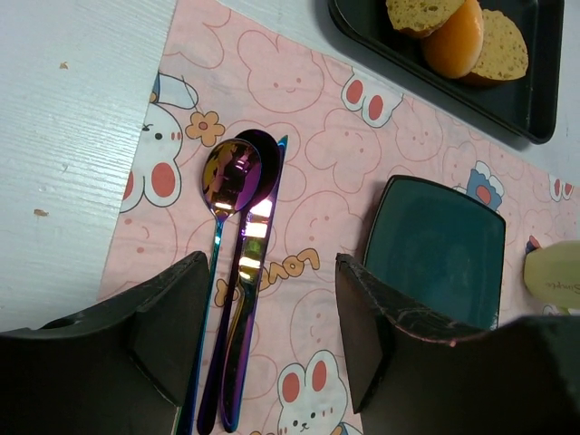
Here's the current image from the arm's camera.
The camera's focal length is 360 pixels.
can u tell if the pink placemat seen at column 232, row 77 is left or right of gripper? Left
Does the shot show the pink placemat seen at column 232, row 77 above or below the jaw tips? Above
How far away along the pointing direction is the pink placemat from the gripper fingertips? 165 millimetres
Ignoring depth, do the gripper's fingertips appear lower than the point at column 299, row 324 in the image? No
